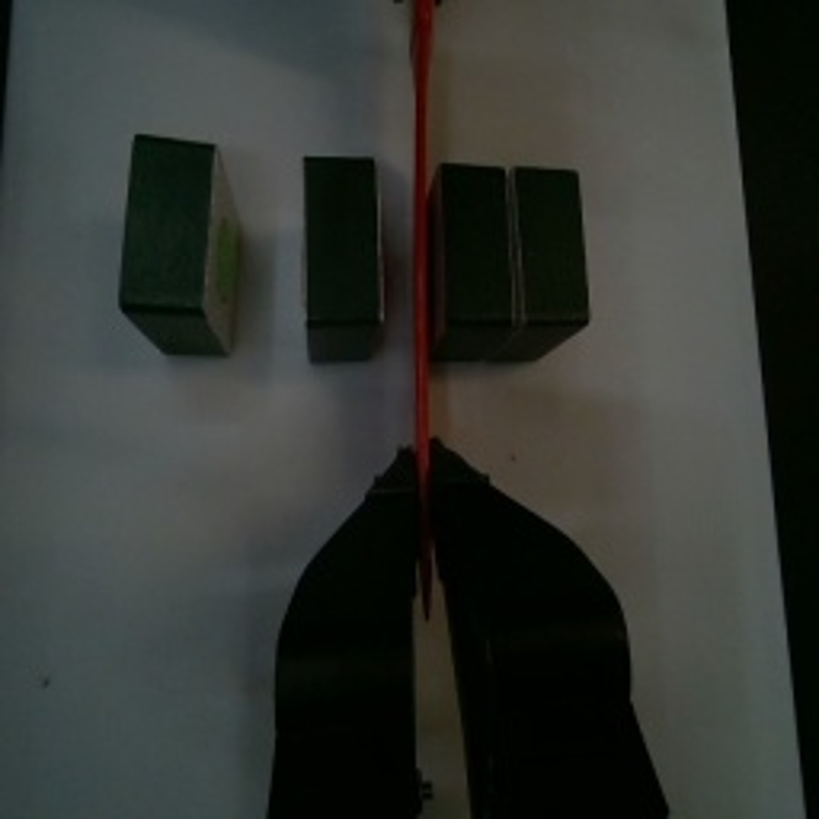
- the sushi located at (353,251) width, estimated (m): 0.017
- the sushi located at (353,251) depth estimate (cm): 11.3
